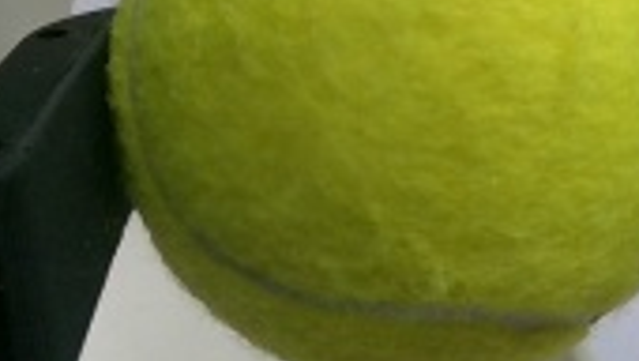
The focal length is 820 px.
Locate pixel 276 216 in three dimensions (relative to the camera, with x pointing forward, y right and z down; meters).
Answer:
(0.081, -0.004, 0.003)

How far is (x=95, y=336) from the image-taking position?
0.729 ft

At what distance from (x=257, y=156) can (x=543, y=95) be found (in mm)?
28

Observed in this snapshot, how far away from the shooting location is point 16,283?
3.11 inches

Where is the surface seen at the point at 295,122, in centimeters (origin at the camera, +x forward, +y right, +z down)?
(7.7, -0.2, -0.6)

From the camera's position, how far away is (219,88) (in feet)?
0.261

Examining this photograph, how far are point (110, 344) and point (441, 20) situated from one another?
0.173m

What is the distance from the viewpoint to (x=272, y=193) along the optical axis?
80 millimetres

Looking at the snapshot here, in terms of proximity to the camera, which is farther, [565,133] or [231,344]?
[231,344]

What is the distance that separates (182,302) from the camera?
0.229 metres

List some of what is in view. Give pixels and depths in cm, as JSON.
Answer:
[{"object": "yellow tennis ball", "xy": [419, 69], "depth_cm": 7.4}]

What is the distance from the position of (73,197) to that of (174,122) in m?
0.015

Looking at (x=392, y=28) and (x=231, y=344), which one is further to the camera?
(x=231, y=344)

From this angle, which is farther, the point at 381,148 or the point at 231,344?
the point at 231,344

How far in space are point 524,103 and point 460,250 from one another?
0.015 m

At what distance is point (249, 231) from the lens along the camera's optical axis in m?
0.082

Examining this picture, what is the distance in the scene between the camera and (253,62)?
0.077m

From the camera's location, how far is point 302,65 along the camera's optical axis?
7.6 centimetres
